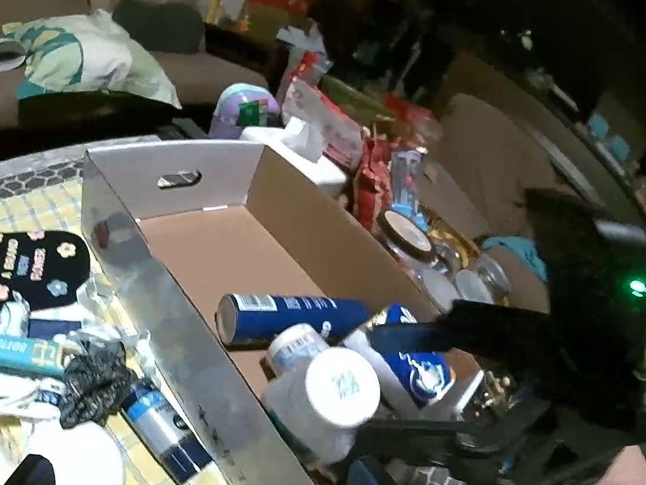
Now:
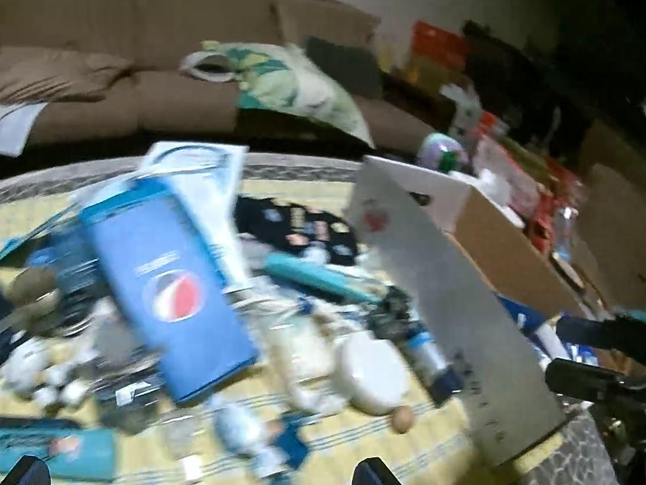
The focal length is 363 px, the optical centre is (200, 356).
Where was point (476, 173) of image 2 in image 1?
[284, 123]
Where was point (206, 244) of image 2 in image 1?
out of view
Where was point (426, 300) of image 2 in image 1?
[160, 337]
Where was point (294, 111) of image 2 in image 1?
[82, 88]
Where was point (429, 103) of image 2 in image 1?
[260, 49]
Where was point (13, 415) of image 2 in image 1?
out of view
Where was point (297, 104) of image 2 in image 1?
[85, 78]
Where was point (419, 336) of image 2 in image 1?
[139, 403]
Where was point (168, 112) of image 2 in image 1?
out of view
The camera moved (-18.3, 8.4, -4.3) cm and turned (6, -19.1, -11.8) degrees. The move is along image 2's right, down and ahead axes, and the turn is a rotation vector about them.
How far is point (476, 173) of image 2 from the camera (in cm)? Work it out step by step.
In image 1: (284, 123)
Lens distortion: too large to triangulate
Depth ≈ 52.7 cm
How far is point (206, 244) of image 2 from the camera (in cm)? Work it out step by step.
In image 1: out of view, so can't triangulate
Depth ≈ 32.9 cm
